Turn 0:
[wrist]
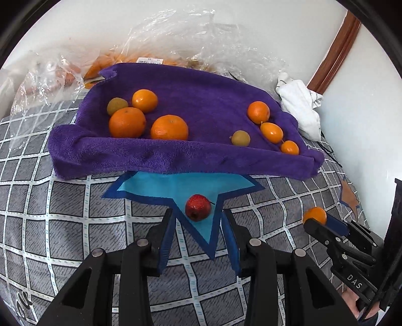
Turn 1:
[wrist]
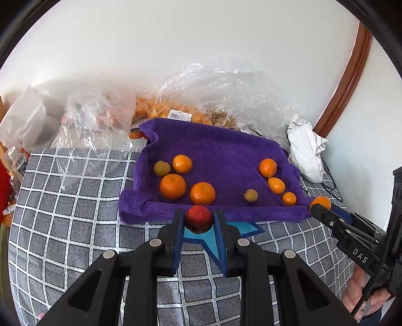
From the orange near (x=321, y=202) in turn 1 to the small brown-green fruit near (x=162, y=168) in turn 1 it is 243 millimetres.
